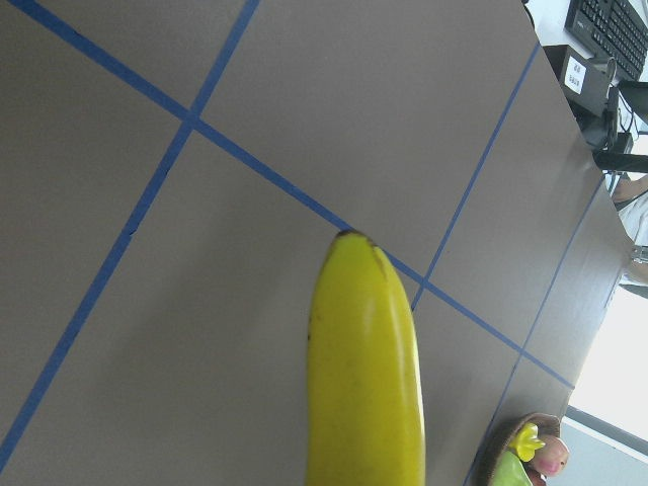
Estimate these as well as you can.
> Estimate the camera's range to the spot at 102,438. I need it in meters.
0.393 meters
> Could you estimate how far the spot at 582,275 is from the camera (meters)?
1.021 meters
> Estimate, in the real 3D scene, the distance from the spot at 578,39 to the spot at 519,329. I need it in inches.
24.1 inches
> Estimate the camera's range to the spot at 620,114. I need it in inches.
46.2 inches
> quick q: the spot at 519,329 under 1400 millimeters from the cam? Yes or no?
yes
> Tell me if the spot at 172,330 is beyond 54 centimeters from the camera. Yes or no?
no
